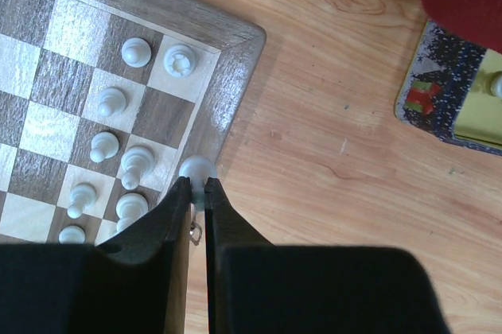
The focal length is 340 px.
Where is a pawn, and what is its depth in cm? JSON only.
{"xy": [138, 162], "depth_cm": 20.1}
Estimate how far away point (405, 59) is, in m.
0.229
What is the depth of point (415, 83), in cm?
22.0
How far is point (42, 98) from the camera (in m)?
0.193
